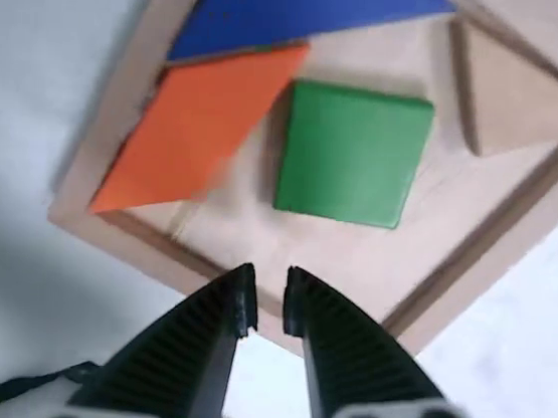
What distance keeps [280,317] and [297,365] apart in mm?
26

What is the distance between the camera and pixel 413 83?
0.123 m

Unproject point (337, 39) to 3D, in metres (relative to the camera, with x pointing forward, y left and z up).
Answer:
(0.118, -0.015, 0.043)

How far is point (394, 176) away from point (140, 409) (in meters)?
0.085

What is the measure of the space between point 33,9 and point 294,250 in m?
0.098

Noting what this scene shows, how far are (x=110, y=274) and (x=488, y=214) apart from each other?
0.396 ft

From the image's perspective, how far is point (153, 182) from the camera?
12.9cm

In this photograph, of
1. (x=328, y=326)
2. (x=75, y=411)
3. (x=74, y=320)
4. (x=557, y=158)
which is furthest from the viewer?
(x=74, y=320)

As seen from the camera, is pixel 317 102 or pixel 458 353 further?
pixel 458 353

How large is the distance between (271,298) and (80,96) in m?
0.085

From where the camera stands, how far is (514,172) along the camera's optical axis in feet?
0.439

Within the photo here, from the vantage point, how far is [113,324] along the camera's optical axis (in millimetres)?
159

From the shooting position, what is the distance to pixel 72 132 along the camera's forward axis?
0.130 m

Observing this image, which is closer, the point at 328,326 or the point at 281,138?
the point at 328,326

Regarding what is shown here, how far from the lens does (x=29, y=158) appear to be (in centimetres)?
13.3

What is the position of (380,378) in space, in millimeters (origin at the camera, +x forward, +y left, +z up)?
(86, -19, -32)

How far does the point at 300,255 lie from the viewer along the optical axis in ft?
0.478

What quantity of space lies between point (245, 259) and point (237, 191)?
0.079 feet

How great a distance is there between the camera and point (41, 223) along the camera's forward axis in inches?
5.61

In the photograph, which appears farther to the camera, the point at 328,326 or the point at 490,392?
the point at 490,392

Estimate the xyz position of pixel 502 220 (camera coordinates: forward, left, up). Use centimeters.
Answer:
(13.6, -6.5, -0.3)

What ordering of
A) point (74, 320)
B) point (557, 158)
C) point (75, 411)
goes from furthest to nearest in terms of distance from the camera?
point (74, 320) → point (557, 158) → point (75, 411)

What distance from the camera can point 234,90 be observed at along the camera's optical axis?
0.116 metres
